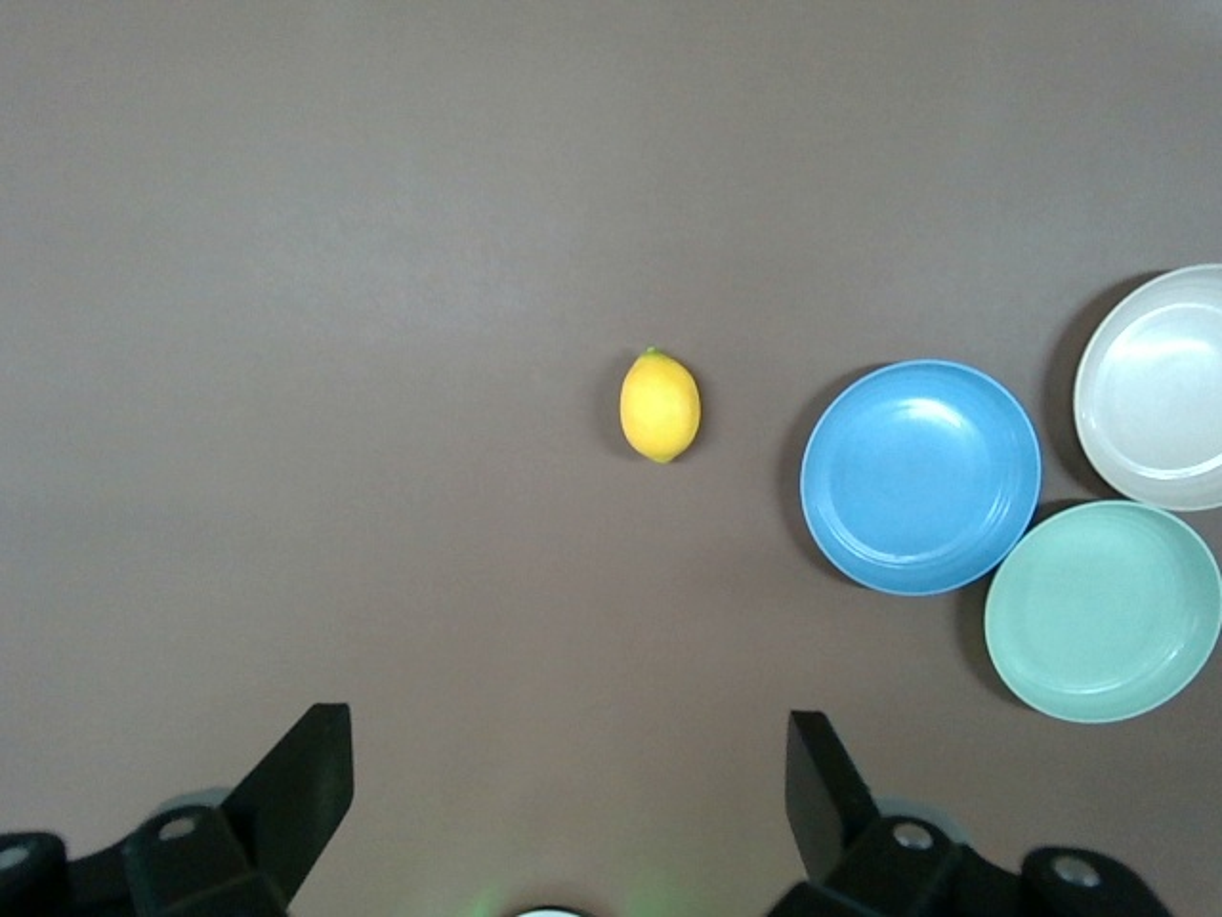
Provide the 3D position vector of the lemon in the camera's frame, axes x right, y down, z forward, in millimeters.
33, -55, 576
